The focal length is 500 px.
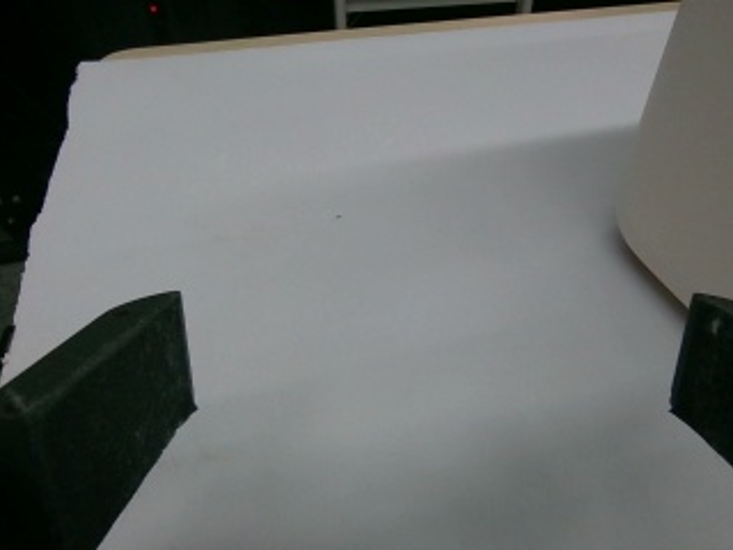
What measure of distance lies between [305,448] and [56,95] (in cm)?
132.2

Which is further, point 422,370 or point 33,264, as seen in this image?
point 33,264

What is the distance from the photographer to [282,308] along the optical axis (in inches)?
8.18

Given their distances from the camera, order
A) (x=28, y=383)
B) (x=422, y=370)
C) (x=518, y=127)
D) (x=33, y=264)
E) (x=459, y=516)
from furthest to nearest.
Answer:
(x=518, y=127) > (x=33, y=264) > (x=422, y=370) > (x=459, y=516) > (x=28, y=383)

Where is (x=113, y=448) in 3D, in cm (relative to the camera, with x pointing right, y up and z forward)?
(-3.4, -2.4, 6.9)

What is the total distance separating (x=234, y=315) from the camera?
0.676 ft

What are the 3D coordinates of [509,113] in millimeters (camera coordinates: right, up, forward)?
(90, 101, 306)

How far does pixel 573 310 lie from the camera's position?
0.201m

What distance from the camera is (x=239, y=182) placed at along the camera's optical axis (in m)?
0.267

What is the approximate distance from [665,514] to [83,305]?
0.225 m

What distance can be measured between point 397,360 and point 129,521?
0.100m

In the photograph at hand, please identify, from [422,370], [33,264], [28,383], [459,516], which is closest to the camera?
[28,383]

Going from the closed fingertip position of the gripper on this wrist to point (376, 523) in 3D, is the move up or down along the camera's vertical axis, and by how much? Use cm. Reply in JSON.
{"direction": "down", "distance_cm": 6.8}

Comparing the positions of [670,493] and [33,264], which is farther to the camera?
[33,264]

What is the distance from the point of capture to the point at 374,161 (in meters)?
0.277

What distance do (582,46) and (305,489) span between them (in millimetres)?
371

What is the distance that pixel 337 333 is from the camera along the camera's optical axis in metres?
0.198

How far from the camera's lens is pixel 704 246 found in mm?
171

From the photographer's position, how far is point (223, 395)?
0.181 meters

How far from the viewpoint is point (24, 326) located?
200mm

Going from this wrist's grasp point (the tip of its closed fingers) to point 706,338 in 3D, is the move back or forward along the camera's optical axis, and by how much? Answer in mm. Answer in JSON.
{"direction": "back", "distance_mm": 25}

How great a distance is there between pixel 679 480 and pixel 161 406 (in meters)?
0.157

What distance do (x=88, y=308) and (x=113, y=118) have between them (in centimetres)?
15.9

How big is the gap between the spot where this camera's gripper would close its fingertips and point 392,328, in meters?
0.088

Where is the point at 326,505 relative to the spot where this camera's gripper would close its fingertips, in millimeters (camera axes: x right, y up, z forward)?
(-27, -64, 40)

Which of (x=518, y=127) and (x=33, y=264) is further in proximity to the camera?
(x=518, y=127)

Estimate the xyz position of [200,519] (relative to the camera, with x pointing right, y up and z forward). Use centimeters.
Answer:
(-5.0, -7.4, 15.2)
